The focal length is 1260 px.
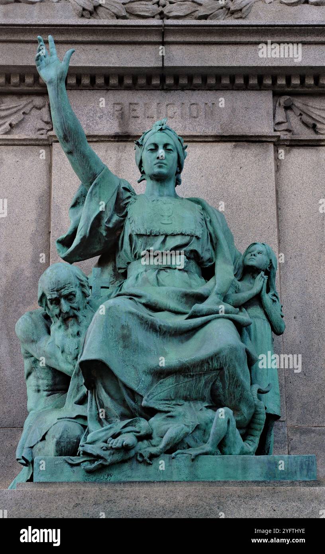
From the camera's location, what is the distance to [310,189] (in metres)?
10.9

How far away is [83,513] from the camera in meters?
7.24

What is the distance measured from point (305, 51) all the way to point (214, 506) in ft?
16.8

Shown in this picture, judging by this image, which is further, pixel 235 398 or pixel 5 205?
pixel 5 205

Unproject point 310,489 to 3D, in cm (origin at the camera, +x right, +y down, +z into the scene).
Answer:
(87, 124, 738)

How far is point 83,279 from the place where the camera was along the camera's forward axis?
28.9ft

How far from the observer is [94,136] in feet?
35.9

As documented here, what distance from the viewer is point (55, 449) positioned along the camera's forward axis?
809 cm

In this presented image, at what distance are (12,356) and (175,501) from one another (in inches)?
135

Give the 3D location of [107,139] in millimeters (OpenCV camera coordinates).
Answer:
(-476, -1192, 10969)

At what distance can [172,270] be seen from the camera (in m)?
8.98

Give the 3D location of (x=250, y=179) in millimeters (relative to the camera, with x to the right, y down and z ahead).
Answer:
(759, -838, 10859)

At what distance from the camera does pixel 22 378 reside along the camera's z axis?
1032 centimetres

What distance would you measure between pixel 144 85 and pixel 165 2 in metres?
0.79

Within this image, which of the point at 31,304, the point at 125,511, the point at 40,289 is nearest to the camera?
the point at 125,511

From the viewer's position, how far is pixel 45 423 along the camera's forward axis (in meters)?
8.39

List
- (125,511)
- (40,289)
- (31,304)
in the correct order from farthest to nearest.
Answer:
(31,304) → (40,289) → (125,511)

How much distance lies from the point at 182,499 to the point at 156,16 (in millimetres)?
5303

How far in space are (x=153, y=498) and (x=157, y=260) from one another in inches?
86.9

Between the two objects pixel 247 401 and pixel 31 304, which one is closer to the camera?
pixel 247 401

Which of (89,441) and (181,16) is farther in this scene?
(181,16)

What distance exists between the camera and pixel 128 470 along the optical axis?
7762mm

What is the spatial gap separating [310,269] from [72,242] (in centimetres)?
229
